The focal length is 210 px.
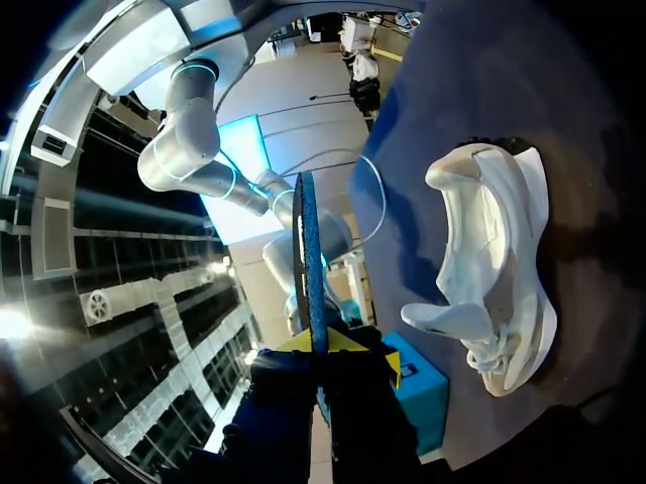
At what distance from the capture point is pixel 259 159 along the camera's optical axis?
1.535m

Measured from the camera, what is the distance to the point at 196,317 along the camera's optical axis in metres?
3.982

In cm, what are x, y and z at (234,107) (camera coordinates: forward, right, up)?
(196.6, -101.9, 164.2)

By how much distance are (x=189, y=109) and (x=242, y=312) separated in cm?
596.5

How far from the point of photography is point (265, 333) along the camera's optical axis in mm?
2479

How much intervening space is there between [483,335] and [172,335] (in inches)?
181.17

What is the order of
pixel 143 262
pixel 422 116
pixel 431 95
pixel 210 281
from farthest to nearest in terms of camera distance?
pixel 210 281 → pixel 143 262 → pixel 422 116 → pixel 431 95

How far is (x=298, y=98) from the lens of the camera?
2.008 meters

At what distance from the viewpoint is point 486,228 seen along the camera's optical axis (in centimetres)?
18.2

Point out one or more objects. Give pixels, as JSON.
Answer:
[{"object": "insole", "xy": [309, 262]}, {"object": "shoe", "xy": [494, 272]}]

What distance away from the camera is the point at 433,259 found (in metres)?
0.386

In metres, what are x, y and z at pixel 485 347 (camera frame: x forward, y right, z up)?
(0.129, 0.142, -0.087)

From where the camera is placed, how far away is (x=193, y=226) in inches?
178.88

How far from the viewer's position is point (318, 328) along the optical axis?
3.55 inches

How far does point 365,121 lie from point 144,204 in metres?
4.192

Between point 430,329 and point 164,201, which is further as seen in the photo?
point 164,201

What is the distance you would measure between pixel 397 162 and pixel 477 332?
413 mm

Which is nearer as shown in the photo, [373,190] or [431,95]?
[431,95]
